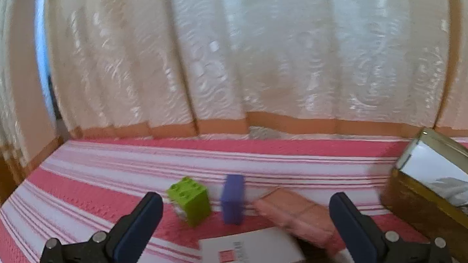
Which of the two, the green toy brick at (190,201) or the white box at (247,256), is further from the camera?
the green toy brick

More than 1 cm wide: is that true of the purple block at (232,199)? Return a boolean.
true

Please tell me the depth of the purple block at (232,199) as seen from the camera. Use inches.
7.0 in

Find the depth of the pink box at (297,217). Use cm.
15.4 cm

